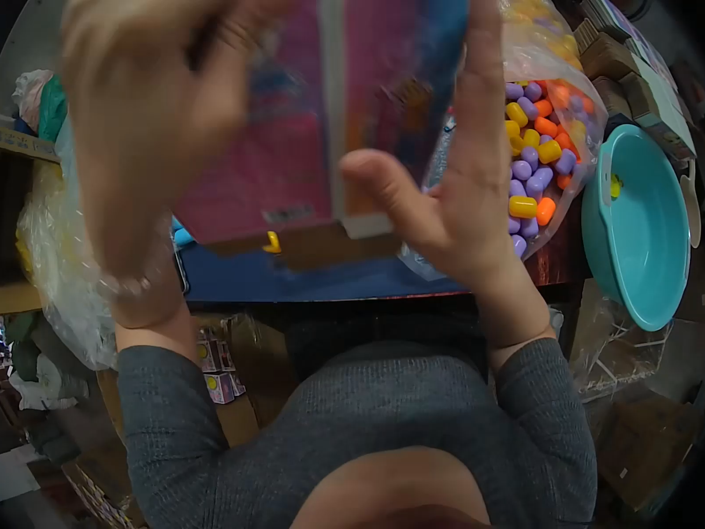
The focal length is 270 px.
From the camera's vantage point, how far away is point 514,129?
361 millimetres

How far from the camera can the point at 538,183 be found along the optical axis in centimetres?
34.5

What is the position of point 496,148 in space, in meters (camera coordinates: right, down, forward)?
(0.061, -0.047, 0.095)

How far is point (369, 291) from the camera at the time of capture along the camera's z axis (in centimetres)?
43.2

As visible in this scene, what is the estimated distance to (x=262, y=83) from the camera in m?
0.096

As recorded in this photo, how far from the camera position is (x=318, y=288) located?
44.0 cm

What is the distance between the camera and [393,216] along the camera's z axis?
0.386 ft

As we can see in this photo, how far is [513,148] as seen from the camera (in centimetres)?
36.4

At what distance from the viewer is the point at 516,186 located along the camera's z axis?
1.194ft

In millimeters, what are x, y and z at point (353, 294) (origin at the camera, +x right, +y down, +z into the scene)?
(2, 48, 430)

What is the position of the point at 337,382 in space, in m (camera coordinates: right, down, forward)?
(-0.014, 0.125, 0.270)

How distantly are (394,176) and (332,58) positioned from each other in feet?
0.196

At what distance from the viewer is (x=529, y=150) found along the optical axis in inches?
13.42
